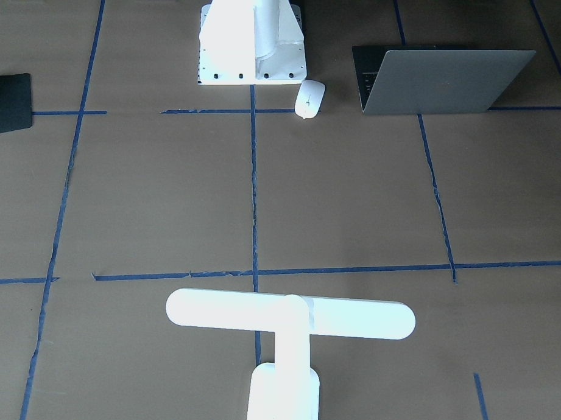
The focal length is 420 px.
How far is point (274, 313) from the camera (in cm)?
46.7
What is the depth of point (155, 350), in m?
0.766
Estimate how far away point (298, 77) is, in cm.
102.5
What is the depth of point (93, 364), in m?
0.752
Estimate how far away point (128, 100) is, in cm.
99.6
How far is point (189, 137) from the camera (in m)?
0.964
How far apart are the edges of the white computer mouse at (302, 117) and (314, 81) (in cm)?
10.9
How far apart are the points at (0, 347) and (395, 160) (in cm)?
87.2
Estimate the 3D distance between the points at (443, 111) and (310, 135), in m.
0.328
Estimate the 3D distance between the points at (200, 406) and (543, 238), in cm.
76.8
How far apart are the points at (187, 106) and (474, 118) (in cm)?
69.0
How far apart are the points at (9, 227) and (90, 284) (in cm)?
21.5
